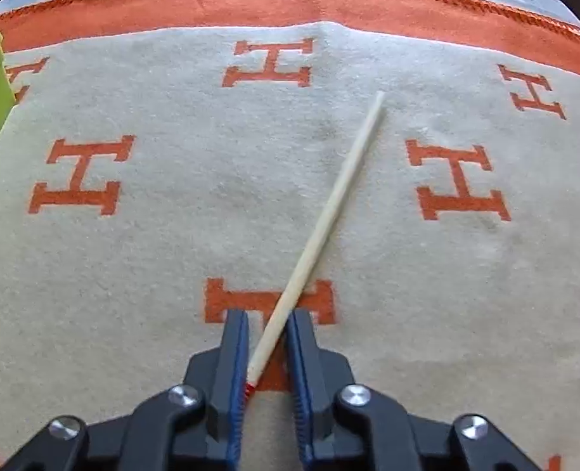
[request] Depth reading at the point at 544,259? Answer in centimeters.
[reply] Roughly 14.8 cm from the viewpoint.
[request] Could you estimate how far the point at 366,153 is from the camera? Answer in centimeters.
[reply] It's 17.0 cm away.
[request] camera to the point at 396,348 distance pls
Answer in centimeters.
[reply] The point at 396,348 sits about 12.8 cm away.
